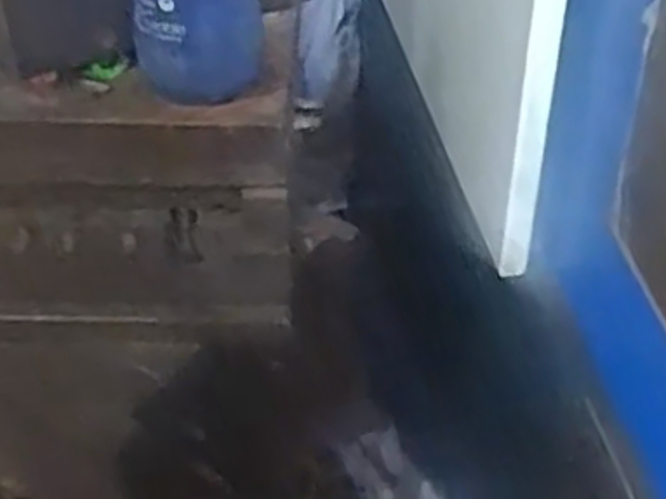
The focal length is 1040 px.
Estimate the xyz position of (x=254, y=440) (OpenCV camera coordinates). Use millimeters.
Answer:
(-116, 287, 1552)

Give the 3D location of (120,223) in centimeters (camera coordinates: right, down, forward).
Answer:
(-17.5, -2.1, 87.5)

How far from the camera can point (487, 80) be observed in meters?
0.997

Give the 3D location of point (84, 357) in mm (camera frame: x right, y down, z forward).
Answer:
(-228, 100, 965)

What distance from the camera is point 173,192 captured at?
85.5cm

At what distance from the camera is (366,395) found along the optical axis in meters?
1.515

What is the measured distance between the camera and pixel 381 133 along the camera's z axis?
1.833 meters

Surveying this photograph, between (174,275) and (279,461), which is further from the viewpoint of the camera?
(279,461)

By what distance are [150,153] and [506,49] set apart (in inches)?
14.51

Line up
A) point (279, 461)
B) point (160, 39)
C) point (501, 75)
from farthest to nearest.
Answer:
point (279, 461) > point (501, 75) > point (160, 39)

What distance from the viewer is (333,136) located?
6.067ft

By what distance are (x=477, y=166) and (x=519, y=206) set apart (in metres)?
0.226

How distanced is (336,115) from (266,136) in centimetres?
102.2

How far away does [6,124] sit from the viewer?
81.2cm

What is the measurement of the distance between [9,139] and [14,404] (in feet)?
0.952

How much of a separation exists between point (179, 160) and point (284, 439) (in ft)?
2.630

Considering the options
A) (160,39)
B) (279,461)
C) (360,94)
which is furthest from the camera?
(360,94)

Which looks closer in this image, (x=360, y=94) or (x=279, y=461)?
(x=279, y=461)

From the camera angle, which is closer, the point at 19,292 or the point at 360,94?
the point at 19,292

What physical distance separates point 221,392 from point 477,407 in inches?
14.84

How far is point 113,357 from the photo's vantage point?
964mm

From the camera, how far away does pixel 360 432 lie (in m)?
1.525

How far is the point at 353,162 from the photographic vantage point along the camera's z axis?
1876 mm
